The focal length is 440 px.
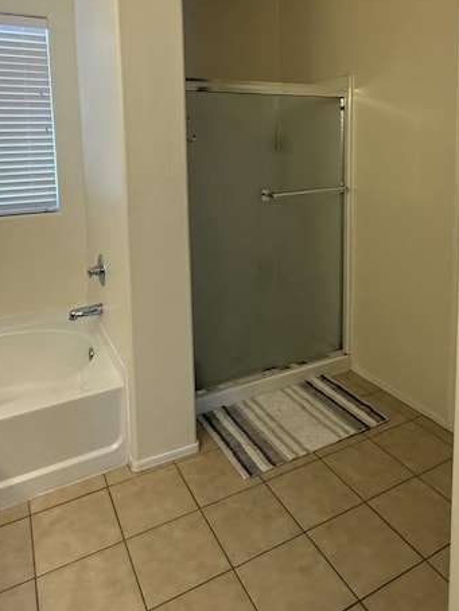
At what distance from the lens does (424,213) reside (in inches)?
80.3

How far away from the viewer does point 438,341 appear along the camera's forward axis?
2154 mm

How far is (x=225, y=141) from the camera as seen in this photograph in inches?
84.7

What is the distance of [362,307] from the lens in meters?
2.58

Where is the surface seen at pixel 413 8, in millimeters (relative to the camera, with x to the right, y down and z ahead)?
(864, -1380, 1762)

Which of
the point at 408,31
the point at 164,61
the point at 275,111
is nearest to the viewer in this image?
the point at 164,61

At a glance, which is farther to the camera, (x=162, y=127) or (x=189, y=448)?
(x=189, y=448)

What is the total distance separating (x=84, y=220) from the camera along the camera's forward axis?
2.59 metres

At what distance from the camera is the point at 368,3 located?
1.97m

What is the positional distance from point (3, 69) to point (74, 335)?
4.84ft

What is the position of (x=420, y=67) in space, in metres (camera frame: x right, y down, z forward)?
(0.89, -1.11, 1.82)

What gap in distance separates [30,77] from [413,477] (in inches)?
104

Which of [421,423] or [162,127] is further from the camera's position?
[421,423]

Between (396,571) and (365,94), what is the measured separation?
6.60 ft

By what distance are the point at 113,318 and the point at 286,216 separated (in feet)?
3.52

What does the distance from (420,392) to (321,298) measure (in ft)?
2.36

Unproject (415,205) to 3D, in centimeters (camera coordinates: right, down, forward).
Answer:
(91, -51, 208)

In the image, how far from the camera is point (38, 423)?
74.8 inches

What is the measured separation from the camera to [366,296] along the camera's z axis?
2.53m

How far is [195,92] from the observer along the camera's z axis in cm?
194

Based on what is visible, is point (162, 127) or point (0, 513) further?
point (0, 513)

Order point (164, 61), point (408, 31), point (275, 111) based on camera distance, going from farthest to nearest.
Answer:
point (275, 111) → point (408, 31) → point (164, 61)

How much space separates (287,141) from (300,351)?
1227 mm
